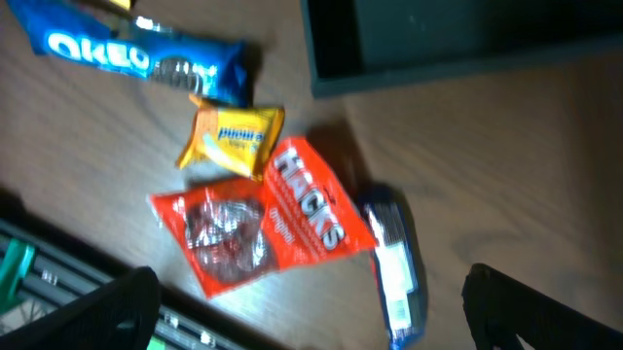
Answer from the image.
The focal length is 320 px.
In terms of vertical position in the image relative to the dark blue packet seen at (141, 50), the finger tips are further down.
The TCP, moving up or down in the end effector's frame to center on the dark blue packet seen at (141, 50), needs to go 5.8 centimetres up.
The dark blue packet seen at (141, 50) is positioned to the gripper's left.
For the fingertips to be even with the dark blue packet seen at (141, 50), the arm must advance 17.8 centimetres.
